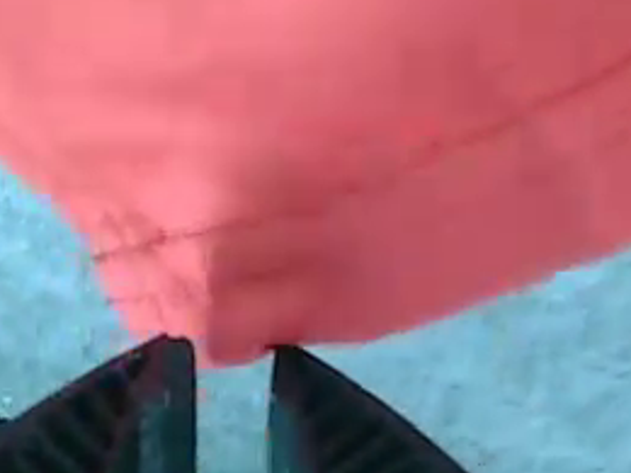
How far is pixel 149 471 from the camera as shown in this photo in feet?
0.39

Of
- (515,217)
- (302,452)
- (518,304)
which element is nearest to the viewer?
(302,452)

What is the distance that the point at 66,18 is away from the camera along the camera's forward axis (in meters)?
0.14

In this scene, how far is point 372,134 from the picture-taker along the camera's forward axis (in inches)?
6.13

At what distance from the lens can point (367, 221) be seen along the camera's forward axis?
0.547 ft

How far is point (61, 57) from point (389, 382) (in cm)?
9.0

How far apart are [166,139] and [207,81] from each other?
0.01m

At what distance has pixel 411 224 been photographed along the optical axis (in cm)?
16.7

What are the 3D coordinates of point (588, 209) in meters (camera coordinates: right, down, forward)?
(0.040, -0.004, 0.161)

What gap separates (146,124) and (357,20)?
35 millimetres

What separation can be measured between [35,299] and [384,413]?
0.10 m

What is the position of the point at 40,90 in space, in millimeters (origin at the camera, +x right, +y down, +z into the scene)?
(-39, -21, 153)

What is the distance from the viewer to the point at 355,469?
0.11 m

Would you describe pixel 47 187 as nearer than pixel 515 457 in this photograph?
Yes

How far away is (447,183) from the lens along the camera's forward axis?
16.2 cm

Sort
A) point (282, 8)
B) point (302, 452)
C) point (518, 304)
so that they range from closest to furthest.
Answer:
point (302, 452), point (282, 8), point (518, 304)

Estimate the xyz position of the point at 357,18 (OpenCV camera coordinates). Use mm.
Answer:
(5, -28, 140)

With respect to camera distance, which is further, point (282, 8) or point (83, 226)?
point (83, 226)

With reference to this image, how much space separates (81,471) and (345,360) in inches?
3.93

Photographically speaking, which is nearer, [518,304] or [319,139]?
[319,139]

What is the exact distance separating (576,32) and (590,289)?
2.10 inches

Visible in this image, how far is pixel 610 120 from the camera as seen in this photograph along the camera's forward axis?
0.15m

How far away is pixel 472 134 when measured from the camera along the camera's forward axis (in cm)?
15.6
